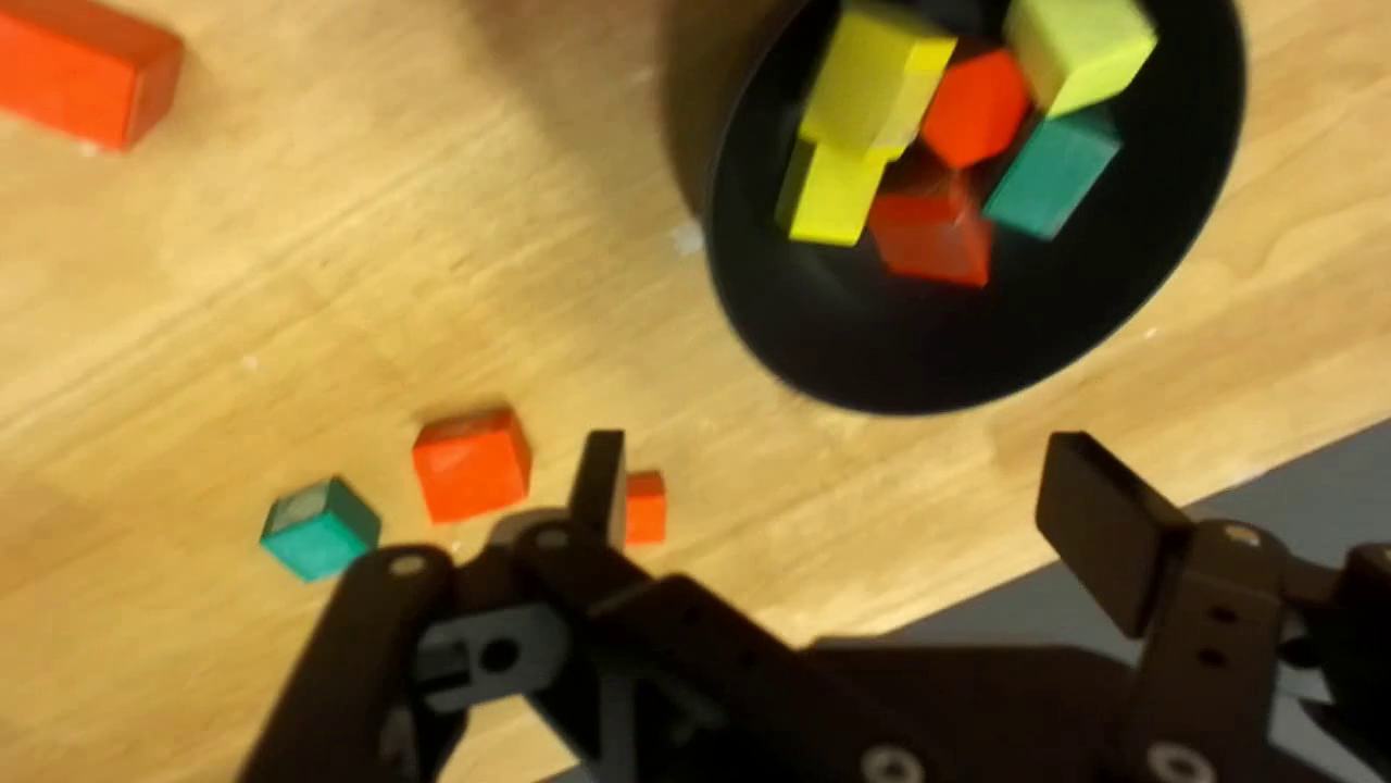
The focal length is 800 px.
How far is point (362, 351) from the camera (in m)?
0.312
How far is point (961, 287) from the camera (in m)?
0.321
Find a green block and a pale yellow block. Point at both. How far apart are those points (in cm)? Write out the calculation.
Green block: pixel (1053, 175), depth ≈ 26.9 cm
Pale yellow block: pixel (1075, 53), depth ≈ 23.2 cm
Offset in the image plane ≈ 2.7 cm
Depth offset = 26.9 − 23.2 = 3.7 cm
Total distance = √(offset in the image plane² + depth offset²) = √(2.7² + 3.7²) = 4.6 cm
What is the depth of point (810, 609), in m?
0.463
